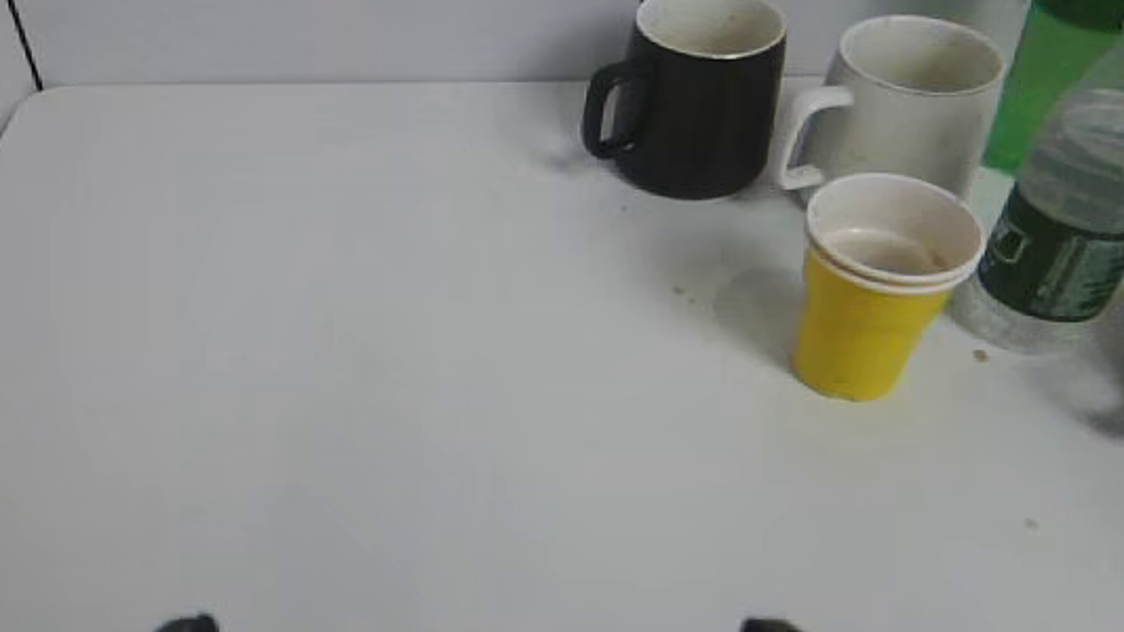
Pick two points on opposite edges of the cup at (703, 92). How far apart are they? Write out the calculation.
True size ≈ 10.0 cm
Edge pixels: (595, 76), (775, 103)
Size in pixels = √((775 - 595)² + (103 - 76)²) = 182 px
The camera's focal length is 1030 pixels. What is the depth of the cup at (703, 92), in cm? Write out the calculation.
Depth = focal length × true size / size in pixels = 1030 × 10.0 / 182 = 56.6 cm
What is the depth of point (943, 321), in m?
0.520
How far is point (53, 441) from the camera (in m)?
0.464
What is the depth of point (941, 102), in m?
0.509
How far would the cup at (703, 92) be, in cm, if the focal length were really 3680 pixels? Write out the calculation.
Depth = focal length × true size / size in pixels = 3680 × 10.0 / 182 = 202.2 cm
